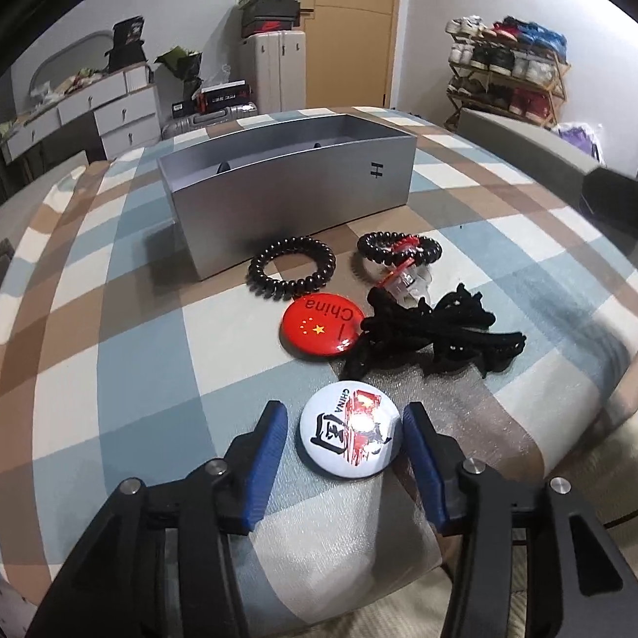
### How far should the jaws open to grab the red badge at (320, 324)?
Close to 39 mm.

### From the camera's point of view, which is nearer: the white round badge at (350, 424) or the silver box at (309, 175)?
the white round badge

